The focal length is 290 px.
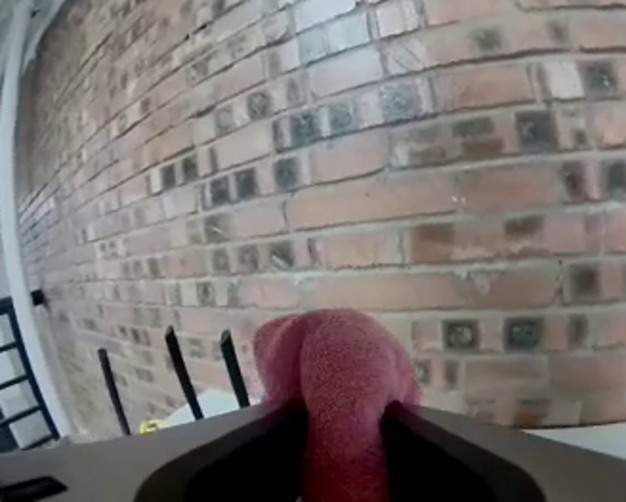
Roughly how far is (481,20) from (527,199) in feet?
0.792

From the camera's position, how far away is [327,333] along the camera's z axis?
104 mm

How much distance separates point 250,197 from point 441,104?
1.061ft

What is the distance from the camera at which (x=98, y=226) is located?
0.789 meters

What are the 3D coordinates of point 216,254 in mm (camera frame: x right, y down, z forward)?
(-182, 7, 537)

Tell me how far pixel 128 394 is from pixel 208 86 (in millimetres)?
988

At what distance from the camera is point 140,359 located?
0.768 meters

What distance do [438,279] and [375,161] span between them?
179 millimetres

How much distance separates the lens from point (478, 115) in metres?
0.298

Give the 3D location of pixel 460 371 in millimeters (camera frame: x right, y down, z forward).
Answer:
(202, 168, 348)

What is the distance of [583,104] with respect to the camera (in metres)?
0.233

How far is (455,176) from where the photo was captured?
32.3 centimetres

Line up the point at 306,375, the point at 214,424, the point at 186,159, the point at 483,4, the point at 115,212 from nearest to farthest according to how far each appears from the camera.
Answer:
the point at 214,424 → the point at 306,375 → the point at 483,4 → the point at 186,159 → the point at 115,212

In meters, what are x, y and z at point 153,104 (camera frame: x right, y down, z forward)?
(-0.370, -0.334, 0.590)

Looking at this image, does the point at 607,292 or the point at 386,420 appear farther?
the point at 607,292

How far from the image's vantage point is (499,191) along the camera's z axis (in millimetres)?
299

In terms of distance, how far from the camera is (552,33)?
0.764 ft

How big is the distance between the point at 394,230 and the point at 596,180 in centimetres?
26.3

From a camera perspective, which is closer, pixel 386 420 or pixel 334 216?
pixel 386 420

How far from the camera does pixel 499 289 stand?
31.3cm

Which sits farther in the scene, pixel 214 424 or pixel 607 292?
pixel 607 292

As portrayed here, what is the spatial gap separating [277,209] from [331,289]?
0.152 m

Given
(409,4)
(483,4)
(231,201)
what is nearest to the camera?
(483,4)
